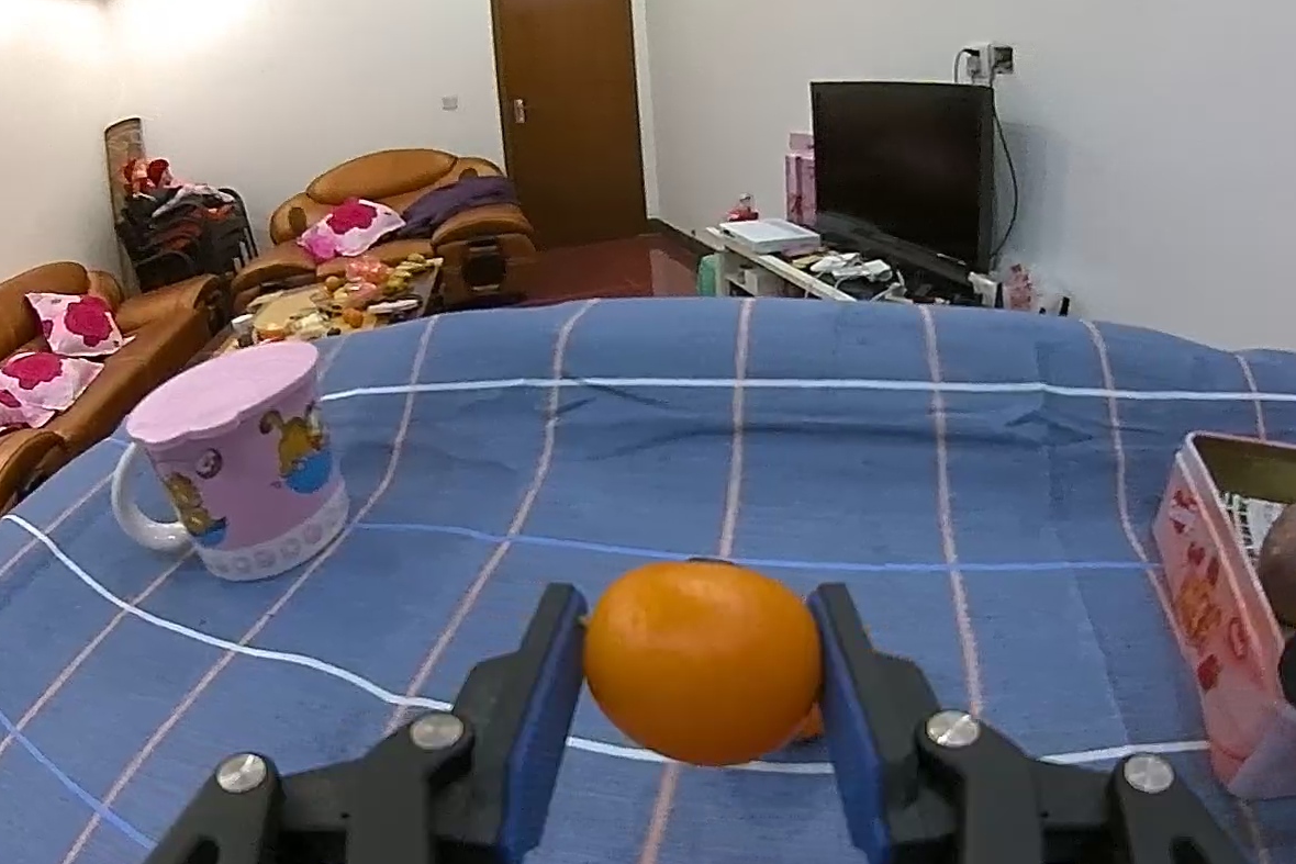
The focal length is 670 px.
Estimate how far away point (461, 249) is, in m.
3.005
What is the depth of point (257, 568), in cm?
25.3
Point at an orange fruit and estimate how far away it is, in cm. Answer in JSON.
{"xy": [704, 661], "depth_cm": 9.5}
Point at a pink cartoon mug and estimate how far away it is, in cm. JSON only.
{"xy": [234, 438], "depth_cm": 22.8}
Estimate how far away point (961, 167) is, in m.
1.398
